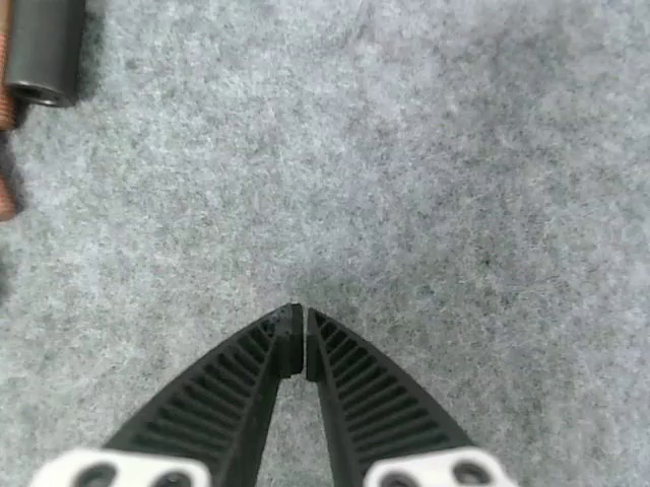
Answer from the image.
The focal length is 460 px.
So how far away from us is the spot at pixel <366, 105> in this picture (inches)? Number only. 5.6
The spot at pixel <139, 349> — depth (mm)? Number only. 134
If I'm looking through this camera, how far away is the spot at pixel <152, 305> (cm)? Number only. 13.5
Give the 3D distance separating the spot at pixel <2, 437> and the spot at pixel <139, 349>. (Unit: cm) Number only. 4.6
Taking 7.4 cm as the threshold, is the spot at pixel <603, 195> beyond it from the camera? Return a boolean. true
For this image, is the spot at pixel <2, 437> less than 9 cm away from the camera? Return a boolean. false
